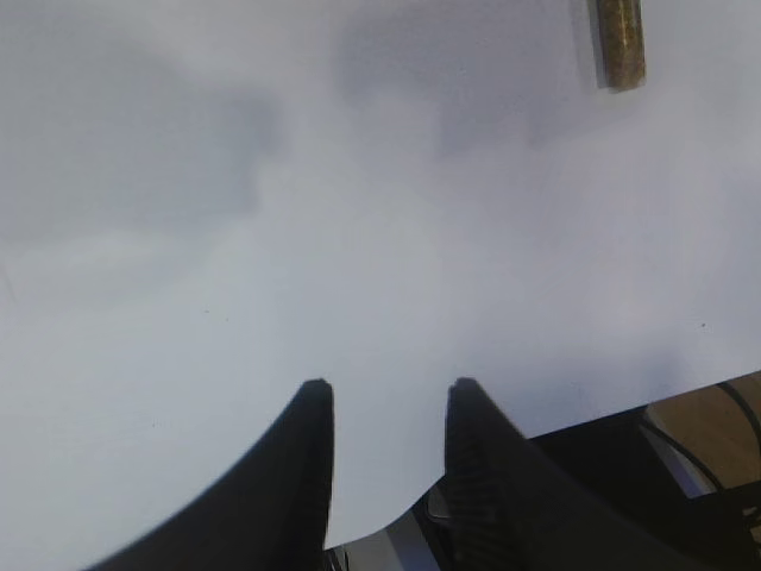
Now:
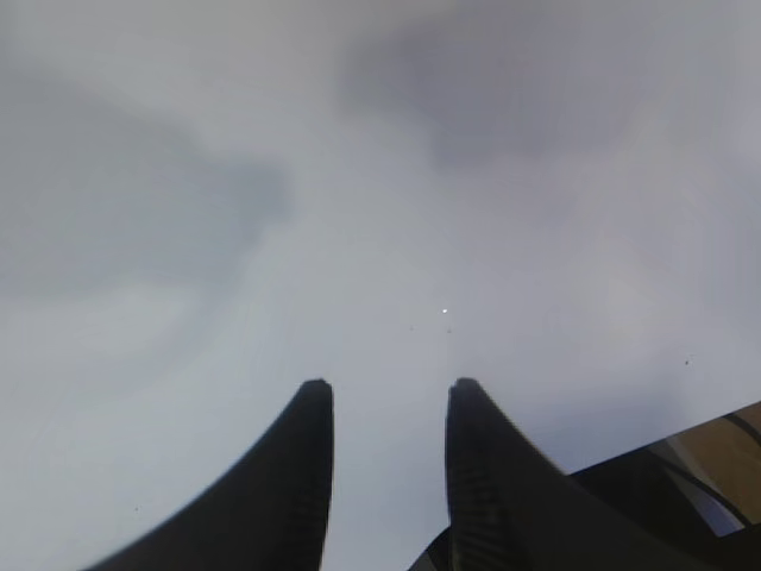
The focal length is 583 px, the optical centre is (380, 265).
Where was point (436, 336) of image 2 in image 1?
[455, 285]
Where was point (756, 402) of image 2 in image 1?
[753, 370]
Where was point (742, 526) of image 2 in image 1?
[714, 489]
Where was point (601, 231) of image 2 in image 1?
[627, 191]
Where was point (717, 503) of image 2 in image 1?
[689, 465]
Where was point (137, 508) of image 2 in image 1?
[148, 434]
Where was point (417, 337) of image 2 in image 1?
[437, 284]
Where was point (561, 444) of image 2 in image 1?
[564, 398]
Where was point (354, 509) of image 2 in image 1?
[361, 448]
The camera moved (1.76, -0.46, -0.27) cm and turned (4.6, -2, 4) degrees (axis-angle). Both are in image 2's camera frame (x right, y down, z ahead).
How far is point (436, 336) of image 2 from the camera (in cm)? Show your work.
Match in image 1: (455, 285)
Lens distortion: small
With the camera's turn undone = (455, 285) rotated by (-4.6, 2, -4) degrees = (479, 326)
Shift in x = 479 - 436 = 43 px
Pixels from centre = 479 - 380 = 99 px
Depth = (focal length * move right - pixels from centre * move ahead) / shift = (583 * 1.76 - 99 * (-0.27)) / 43 = (1026.08 - (-26.73)) / 43 = 1052.81 / 43 = 24.5 cm
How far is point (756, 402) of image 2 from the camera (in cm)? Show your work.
Match in image 1: (753, 370)
Lens distortion: small
With the camera's turn undone = (753, 370) rotated by (-4.6, 2, -4) degrees = (797, 394)
Shift in x = 797 - 756 = 41 px
Pixels from centre = 797 - 380 = 417 px
Depth = (focal length * move right - pixels from centre * move ahead) / shift = (583 * 1.76 - 417 * (-0.27)) / 41 = (1026.08 - (-112.59)) / 41 = 1138.67 / 41 = 27.8 cm
